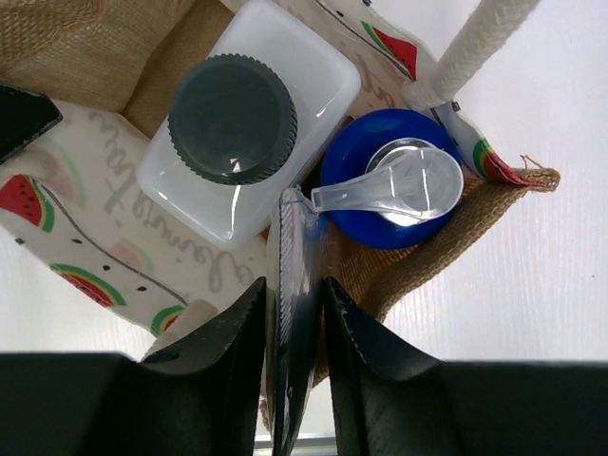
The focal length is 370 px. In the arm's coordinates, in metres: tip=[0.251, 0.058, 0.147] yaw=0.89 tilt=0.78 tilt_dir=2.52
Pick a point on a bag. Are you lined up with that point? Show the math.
Bag: pixel (106, 56)
Where the gripper would land if lowered straight down: (294, 281)
Offset right in the picture: about -0.096 m
Offset up in the picture: about 0.101 m
Picture right, in the arm's axes = (cos(yaw), sin(yaw)) = (cos(0.89), sin(0.89)) = (0.629, 0.777)
Picture up, in the arm's axes = (-sin(yaw), cos(yaw)) = (-0.777, 0.629)
Move = offset right * picture right + offset up * picture up = -0.096 * (0.629, 0.777) + 0.101 * (-0.777, 0.629) = (-0.139, -0.011) m
New position = tip + move = (0.251, 0.058) + (-0.139, -0.011) = (0.112, 0.047) m
Length of the move = sqrt((-0.139)^2 + (-0.011)^2) = 0.139 m
Lined up (within 0.02 m)? 0.139 >= 0.02, so no
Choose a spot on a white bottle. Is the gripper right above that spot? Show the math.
White bottle: pixel (214, 135)
Where the gripper would land if lowered straight down: (294, 281)
Offset right in the picture: about -0.019 m
Offset up in the picture: about 0.050 m
Picture right, in the arm's axes = (cos(yaw), sin(yaw)) = (cos(0.89), sin(0.89)) = (0.629, 0.777)
Picture up, in the arm's axes = (-sin(yaw), cos(yaw)) = (-0.777, 0.629)
Move = offset right * picture right + offset up * picture up = -0.019 * (0.629, 0.777) + 0.050 * (-0.777, 0.629) = (-0.051, 0.017) m
New position = tip + move = (0.251, 0.058) + (-0.051, 0.017) = (0.200, 0.075) m
Length of the move = sqrt((-0.051)^2 + 0.017^2) = 0.054 m
Lined up (within 0.02 m)? 0.054 >= 0.02, so no
